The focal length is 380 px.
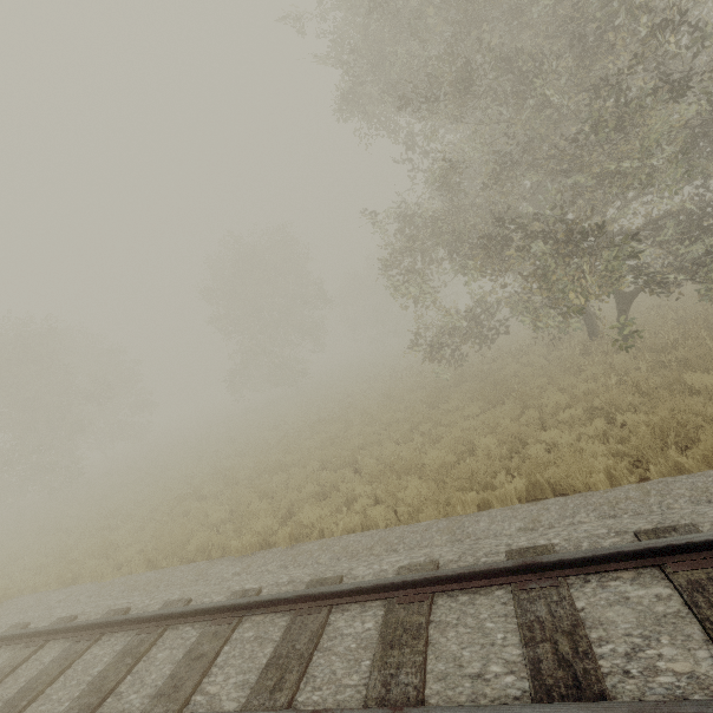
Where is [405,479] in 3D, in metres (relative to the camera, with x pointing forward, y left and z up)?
(8.70, -1.12, -2.84)

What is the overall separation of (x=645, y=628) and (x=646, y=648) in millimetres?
194

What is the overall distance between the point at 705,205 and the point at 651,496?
9947mm

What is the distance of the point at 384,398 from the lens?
702 inches

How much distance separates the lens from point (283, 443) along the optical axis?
15.9 meters

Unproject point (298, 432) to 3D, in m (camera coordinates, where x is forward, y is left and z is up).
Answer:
(18.42, 2.86, -3.72)

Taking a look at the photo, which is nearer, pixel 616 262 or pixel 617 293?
pixel 616 262

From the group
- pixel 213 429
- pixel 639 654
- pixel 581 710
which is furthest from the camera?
pixel 213 429

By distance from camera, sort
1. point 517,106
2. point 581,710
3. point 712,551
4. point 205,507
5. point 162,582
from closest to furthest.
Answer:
point 581,710 → point 712,551 → point 162,582 → point 517,106 → point 205,507

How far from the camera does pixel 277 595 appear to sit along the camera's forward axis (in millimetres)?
5079

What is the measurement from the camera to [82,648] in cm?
584

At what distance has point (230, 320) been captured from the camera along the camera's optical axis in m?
32.7

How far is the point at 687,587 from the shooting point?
3.38 metres

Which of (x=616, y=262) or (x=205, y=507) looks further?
(x=205, y=507)

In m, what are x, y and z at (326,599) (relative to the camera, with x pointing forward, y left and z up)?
(4.87, 0.39, -3.12)

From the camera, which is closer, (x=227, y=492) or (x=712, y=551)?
(x=712, y=551)

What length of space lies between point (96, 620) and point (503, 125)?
1389 cm

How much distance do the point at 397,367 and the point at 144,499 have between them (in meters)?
16.6

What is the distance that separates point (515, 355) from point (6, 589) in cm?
1806

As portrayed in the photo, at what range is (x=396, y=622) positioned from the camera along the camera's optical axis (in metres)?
4.15

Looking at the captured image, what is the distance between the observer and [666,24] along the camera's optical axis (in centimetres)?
623

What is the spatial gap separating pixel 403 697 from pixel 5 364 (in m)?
30.1

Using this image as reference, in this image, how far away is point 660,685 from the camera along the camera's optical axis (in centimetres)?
279
